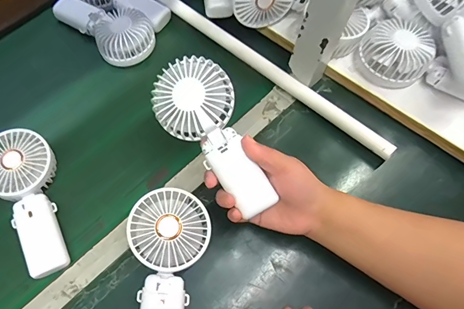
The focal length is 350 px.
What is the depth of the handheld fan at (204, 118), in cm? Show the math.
Edges: (178, 58), (246, 220)
Physical size ~ 18.6 cm
Size in pixels = sqrt((246 - 178)**2 + (220 - 58)**2) = 176 px
Distance from the camera = focal length * physical size / size in pixels = 350 * 18.6 / 176 = 37.0 cm
